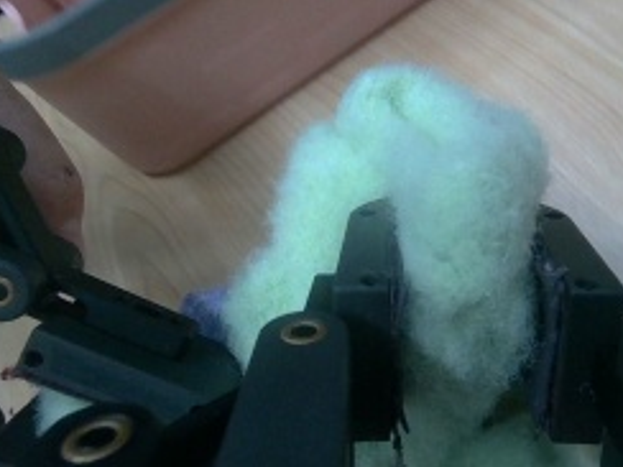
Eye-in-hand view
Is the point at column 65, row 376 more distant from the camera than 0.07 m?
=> Yes
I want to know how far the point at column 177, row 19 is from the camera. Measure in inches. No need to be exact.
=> 9 in
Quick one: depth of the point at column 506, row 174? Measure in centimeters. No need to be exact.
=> 8 cm
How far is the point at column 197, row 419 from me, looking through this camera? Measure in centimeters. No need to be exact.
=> 7 cm
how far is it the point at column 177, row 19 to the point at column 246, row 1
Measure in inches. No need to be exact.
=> 1 in
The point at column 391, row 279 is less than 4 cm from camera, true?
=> No
